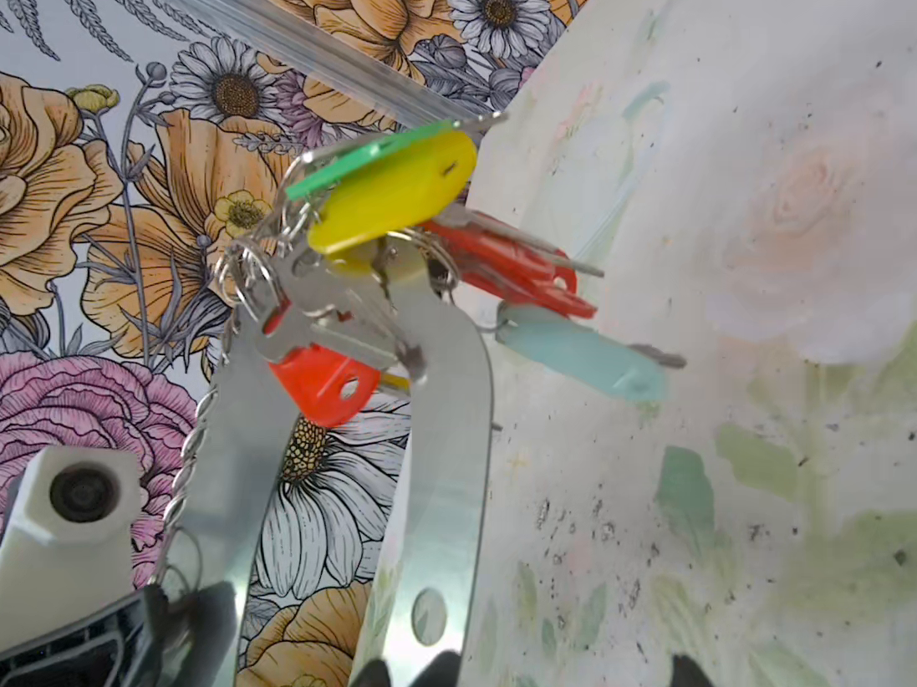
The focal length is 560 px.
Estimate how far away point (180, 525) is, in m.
0.157
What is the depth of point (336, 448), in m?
0.695
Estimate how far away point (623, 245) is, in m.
0.355
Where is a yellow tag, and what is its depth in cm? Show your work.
Pixel: (414, 181)
Edges: (317, 222), (476, 160)
Size in pixels = sqrt((476 - 317)^2 + (222 - 160)^2) = 171 px
Physical size ≈ 3.9 cm
Distance = focal length * physical size / size in pixels = 560 * 3.9 / 171 = 12.8 cm
